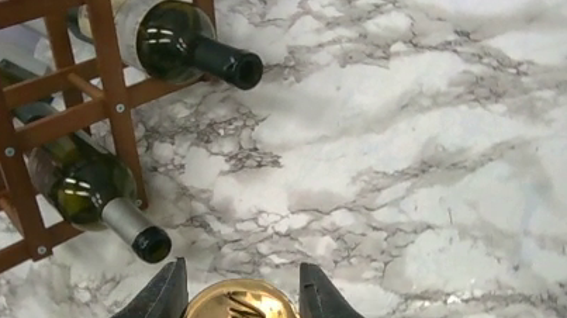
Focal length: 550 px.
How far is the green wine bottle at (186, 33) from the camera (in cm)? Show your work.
Physical size ≈ 6.9 cm
Edge pixels: (172, 82), (195, 7)
Size in the image = √((195 - 172)² + (82 - 7)²) = 78 px
Depth = focal length · physical size / size in the image = 550 · 6.9 / 78 = 48.7 cm
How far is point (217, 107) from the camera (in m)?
0.561
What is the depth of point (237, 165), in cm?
51.9
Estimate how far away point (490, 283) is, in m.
0.349
